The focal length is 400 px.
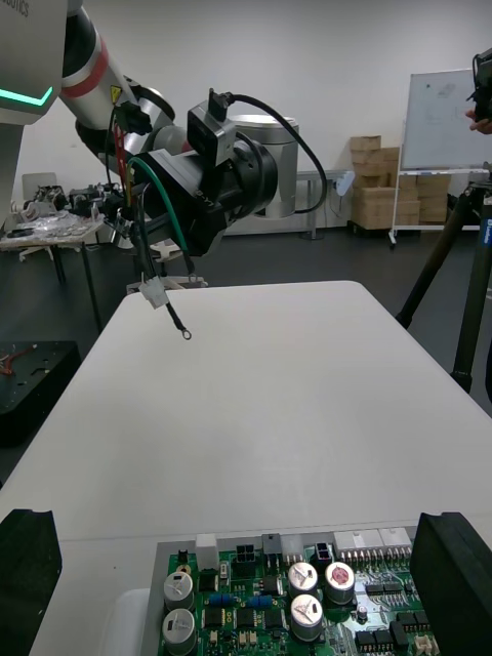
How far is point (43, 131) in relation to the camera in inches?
187.45

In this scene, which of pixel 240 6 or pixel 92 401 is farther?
pixel 240 6

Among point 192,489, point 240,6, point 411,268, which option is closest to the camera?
point 192,489

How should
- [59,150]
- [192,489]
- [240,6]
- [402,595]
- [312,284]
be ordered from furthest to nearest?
1. [59,150]
2. [240,6]
3. [312,284]
4. [192,489]
5. [402,595]

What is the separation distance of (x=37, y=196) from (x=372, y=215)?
3.661m

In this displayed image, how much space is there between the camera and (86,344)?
2532 mm

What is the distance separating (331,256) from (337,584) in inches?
173.16

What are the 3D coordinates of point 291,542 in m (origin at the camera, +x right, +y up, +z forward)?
(0.035, -0.146, 0.273)

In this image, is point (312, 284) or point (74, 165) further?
point (74, 165)

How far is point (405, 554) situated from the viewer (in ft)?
0.873

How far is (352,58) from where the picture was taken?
450.7 cm

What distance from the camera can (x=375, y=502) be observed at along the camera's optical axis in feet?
1.571

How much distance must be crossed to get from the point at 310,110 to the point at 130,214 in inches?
199.77

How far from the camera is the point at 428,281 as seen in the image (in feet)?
4.007

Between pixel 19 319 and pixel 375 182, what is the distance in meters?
4.244

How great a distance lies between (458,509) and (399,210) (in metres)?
4.979

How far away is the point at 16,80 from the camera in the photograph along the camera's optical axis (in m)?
0.265

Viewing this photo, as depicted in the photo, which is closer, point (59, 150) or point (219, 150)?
point (219, 150)

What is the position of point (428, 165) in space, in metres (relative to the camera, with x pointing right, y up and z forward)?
(1.978, 1.717, 4.190)

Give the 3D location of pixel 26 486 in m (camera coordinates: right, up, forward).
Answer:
(-0.284, -0.209, 0.529)

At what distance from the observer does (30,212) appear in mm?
2915

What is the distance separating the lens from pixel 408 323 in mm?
1333

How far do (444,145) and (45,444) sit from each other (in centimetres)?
469.7
